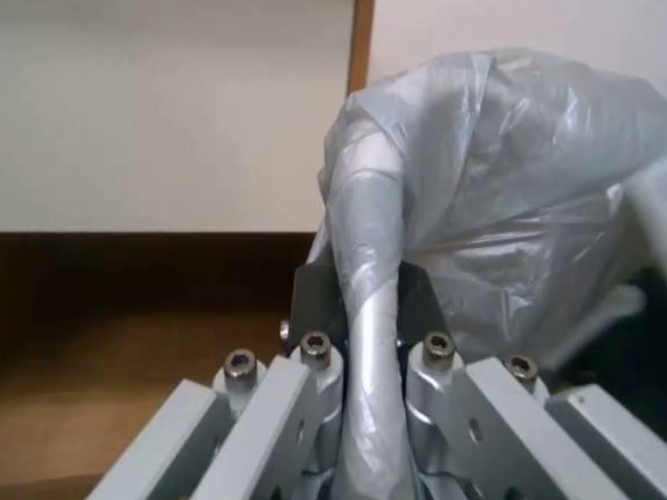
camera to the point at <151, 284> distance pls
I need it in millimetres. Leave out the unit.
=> 594
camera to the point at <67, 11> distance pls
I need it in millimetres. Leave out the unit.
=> 197
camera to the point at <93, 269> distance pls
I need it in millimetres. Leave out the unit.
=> 595
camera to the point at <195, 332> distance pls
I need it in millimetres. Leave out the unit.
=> 536
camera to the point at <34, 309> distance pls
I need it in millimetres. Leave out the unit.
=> 523
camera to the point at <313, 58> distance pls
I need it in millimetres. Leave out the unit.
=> 237
